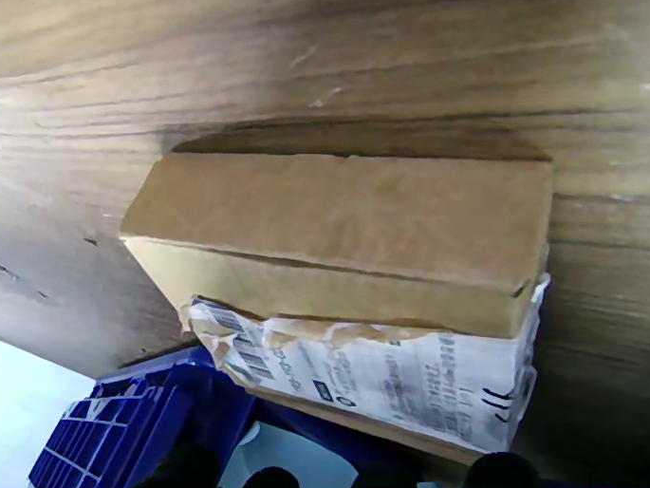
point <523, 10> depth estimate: 9.6 centimetres.
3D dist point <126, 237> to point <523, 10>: 10.4 centimetres.
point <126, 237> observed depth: 14.0 centimetres.
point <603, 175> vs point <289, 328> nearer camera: Point <603, 175>.
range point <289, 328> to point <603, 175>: 7.9 centimetres.
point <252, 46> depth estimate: 11.9 centimetres.
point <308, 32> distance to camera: 11.1 centimetres.
